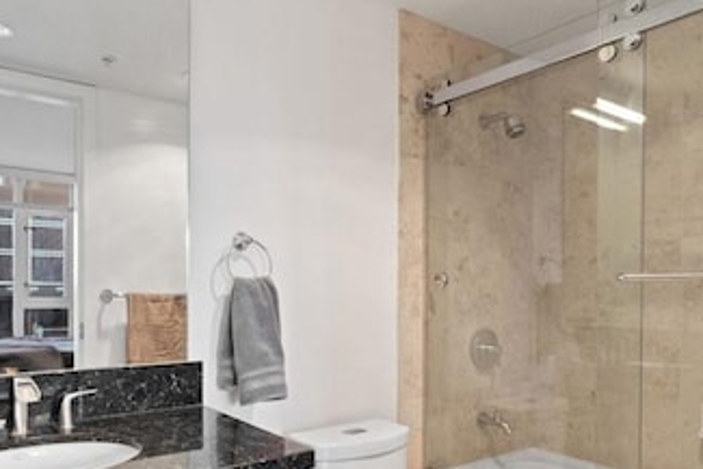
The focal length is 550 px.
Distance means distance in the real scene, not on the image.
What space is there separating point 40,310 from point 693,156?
7.36 ft

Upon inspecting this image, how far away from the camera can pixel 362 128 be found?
2163 mm

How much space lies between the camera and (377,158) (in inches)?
86.9

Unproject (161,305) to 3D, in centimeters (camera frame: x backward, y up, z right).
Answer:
(-159, -22, -57)

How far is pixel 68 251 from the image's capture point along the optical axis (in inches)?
56.8

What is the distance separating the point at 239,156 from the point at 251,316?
52 cm

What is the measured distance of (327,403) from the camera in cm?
196

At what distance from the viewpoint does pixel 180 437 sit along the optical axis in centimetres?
128

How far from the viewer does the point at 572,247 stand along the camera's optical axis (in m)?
2.30

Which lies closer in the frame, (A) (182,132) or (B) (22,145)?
(B) (22,145)

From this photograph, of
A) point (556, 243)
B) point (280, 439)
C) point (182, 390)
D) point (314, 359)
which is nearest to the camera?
point (280, 439)

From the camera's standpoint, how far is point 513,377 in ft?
7.56

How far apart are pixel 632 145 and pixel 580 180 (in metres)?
0.21

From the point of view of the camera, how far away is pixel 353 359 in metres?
2.05

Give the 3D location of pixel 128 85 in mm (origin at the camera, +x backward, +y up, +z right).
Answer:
(-1599, 427, -657)

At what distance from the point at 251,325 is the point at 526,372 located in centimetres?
123

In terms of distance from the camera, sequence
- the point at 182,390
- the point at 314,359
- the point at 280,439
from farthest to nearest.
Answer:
the point at 314,359 > the point at 182,390 > the point at 280,439

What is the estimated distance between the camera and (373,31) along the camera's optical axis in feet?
7.31

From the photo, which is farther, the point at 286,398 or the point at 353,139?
the point at 353,139

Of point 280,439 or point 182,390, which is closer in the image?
point 280,439

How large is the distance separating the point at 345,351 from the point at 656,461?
3.95ft

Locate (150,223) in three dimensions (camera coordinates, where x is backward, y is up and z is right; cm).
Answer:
(-159, 3, -60)

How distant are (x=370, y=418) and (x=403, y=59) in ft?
4.68
